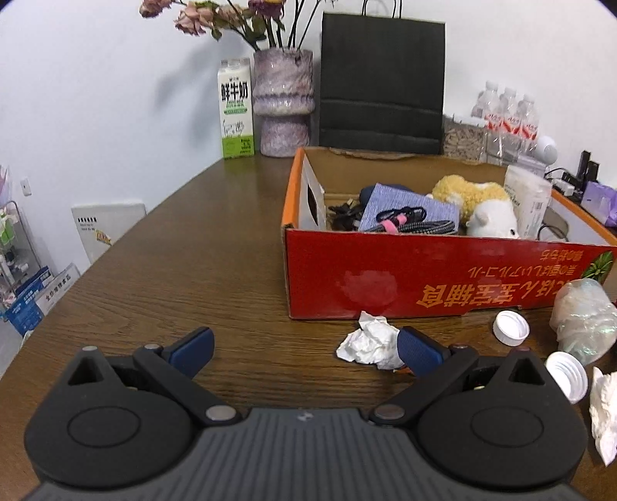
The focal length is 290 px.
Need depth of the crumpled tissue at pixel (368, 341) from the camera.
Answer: 16.5 centimetres
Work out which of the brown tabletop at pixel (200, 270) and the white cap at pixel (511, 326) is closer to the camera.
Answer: the white cap
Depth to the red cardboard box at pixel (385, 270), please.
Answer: 17.0 centimetres
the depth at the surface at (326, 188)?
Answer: 38.1 centimetres
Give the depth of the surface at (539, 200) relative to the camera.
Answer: 25.3 centimetres
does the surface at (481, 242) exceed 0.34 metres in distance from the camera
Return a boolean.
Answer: false
